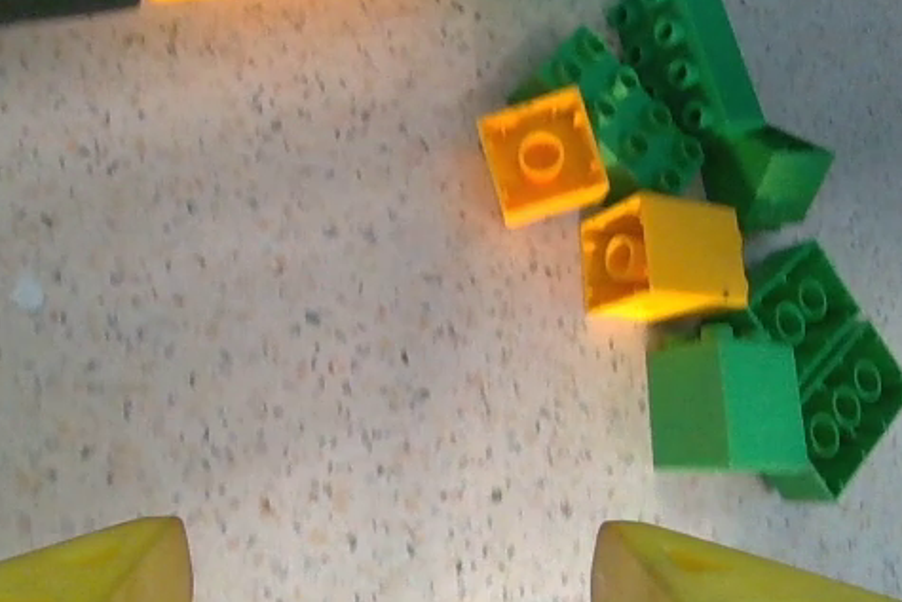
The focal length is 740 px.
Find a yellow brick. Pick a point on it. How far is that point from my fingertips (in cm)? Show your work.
Where the fingertips would meet: at (389, 561), depth: about 9.3 cm
Yellow brick: at (659, 253), depth: about 21.9 cm
Forward = object depth - fingertip depth = 21.9 - 9.3 = 12.6 cm
Right of the fingertips: about 8.2 cm
Down from the fingertips: about -4.5 cm
Distance = sqrt(forward^2 + right^2 + down^2) = sqrt(12.6^2 + 8.2^2 + (-4.5)^2) = 15.7 cm
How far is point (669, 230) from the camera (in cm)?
22.3
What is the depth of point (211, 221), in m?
0.203
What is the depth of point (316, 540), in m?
0.193
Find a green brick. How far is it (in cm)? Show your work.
Location: (724, 390)
Edge pixels: (729, 329), (729, 471)
Span in the image = 471 - 329 = 142 px
Actual span: about 4.4 cm
Distance = focal length * actual span / span in the image = 740 * 4.4 / 142 = 22.9 cm
